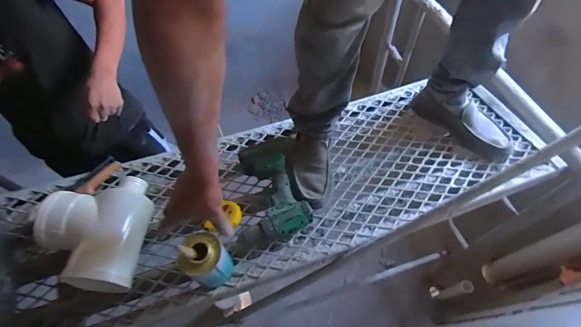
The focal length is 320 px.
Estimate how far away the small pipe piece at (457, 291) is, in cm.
155.7
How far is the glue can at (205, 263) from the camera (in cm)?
61.6
